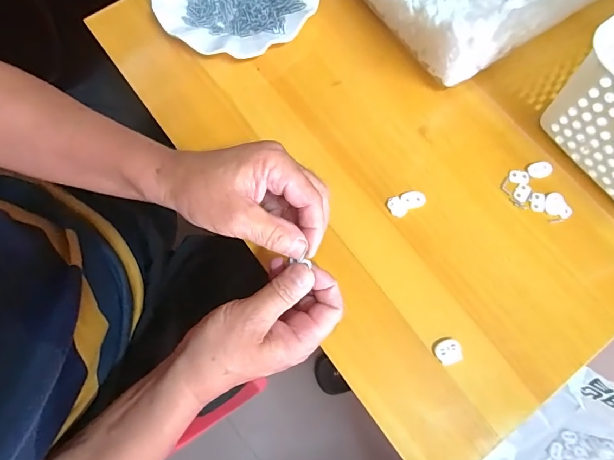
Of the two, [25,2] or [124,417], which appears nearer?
[124,417]

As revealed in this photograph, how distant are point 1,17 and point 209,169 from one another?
26.89 inches

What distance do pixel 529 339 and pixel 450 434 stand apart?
0.109m

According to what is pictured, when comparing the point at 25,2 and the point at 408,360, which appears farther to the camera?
the point at 25,2

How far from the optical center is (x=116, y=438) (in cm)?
27.5

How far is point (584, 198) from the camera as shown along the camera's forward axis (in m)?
0.387

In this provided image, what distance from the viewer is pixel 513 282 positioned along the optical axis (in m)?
0.368

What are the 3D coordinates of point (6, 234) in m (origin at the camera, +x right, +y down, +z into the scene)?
(-0.238, 0.003, 0.315)

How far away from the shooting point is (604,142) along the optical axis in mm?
350

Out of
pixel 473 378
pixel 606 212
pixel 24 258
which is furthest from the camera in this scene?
pixel 606 212

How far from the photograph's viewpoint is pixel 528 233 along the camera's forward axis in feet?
1.252

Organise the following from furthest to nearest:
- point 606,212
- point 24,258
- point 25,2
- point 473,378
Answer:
point 25,2
point 606,212
point 473,378
point 24,258

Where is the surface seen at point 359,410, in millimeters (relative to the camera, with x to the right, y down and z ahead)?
(103, 356, 781)

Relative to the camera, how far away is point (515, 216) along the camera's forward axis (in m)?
0.386

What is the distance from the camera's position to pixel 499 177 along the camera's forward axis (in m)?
0.397

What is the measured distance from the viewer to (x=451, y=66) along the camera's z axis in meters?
0.382

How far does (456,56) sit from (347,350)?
0.938ft

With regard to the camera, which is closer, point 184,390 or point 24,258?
point 184,390

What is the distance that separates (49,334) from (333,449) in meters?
0.646

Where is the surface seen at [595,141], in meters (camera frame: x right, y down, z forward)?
(0.261, -0.080, 0.358)

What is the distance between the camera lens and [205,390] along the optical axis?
0.276 metres

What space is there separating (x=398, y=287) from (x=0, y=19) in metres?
0.794

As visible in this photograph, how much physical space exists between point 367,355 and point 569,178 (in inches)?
10.45
